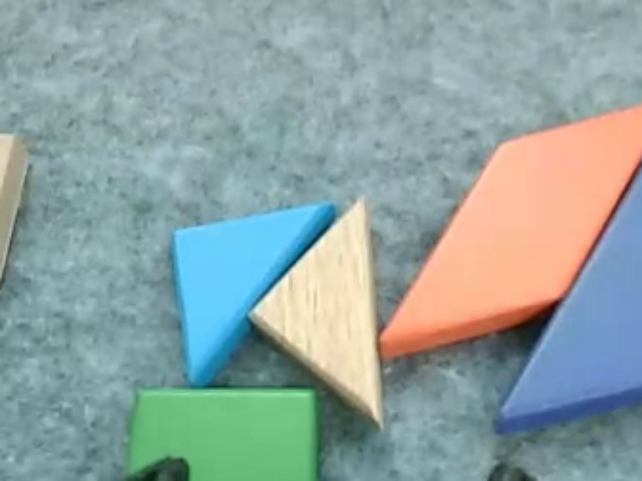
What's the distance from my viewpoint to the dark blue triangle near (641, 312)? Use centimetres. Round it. About 16 cm from the camera.
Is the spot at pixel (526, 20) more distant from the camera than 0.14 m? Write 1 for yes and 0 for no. 1
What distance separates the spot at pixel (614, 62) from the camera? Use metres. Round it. It's 0.19 m away.
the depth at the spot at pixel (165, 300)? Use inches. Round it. It's about 7 in away.
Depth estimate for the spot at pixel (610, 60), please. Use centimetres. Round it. 19 cm from the camera.
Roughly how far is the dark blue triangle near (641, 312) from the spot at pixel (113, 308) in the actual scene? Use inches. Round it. Somewhere around 4 in.
